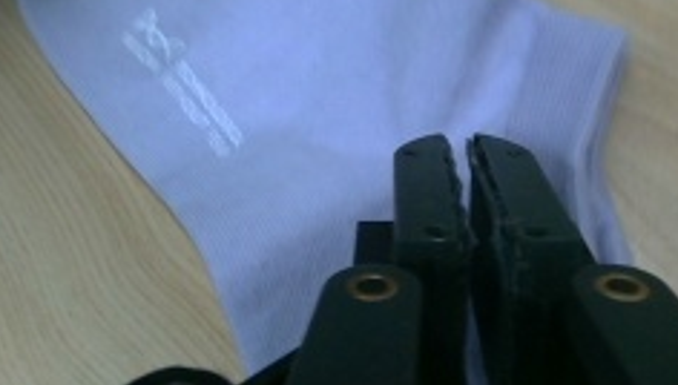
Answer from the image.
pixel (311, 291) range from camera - 4.1 inches
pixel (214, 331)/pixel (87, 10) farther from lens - pixel (87, 10)
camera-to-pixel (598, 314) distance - 2.5 inches
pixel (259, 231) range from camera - 4.4 inches
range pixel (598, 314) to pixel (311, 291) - 2.0 inches
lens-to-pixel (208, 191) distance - 5.1 inches
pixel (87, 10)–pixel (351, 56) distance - 3.1 inches
